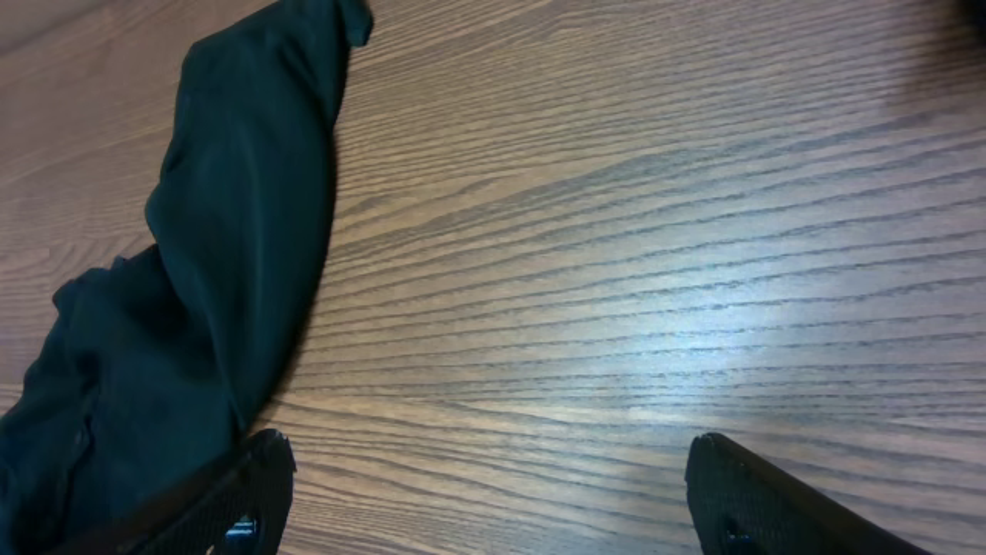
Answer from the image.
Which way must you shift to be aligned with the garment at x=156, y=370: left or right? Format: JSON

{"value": "left"}

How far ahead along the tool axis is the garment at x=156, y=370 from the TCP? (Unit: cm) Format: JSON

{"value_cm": 17.6}

